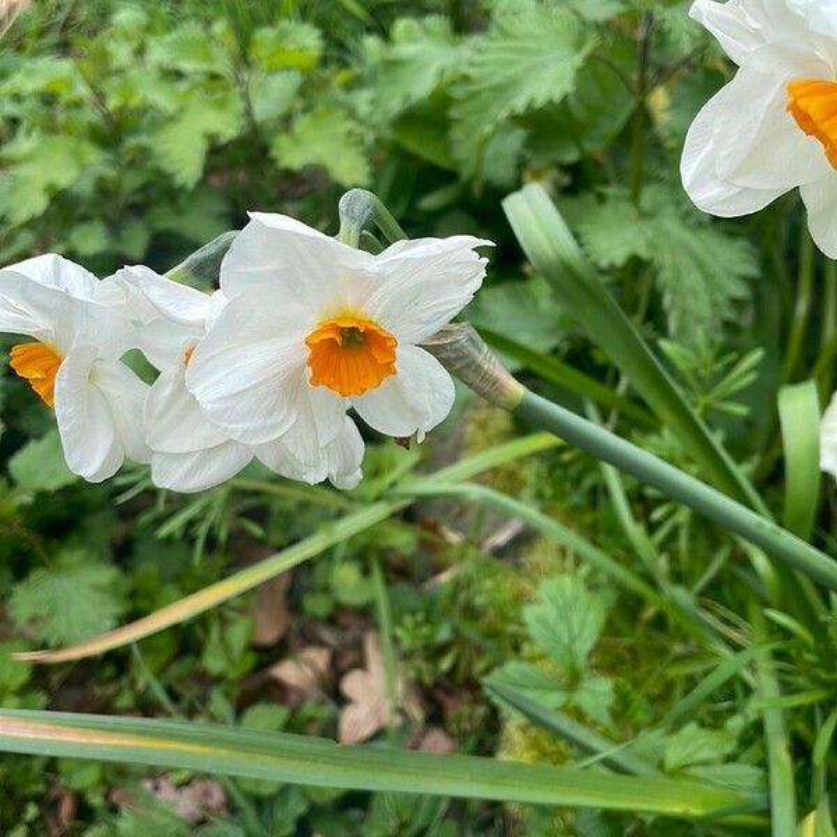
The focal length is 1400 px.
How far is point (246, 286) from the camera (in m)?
0.199
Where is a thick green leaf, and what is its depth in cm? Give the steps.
Position in the image: (615, 332)
Edges: (512, 195), (758, 508)
Size in pixels = √((758 - 512)² + (508 - 195)²) = 398 px
Real size ≈ 7.8 cm
Distance from the camera = focal length × real size / size in pixels = 1400 × 7.8 / 398 = 27.4 cm
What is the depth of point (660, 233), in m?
0.372
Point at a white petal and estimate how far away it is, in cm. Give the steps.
Position in the image: (296, 268)
Edges: (229, 250), (370, 286)
Size in pixels = √((370 - 229)² + (286 - 250)²) = 146 px
Real size ≈ 2.1 cm
Distance from the camera = focal length × real size / size in pixels = 1400 × 2.1 / 146 = 20.1 cm
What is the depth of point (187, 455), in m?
0.216
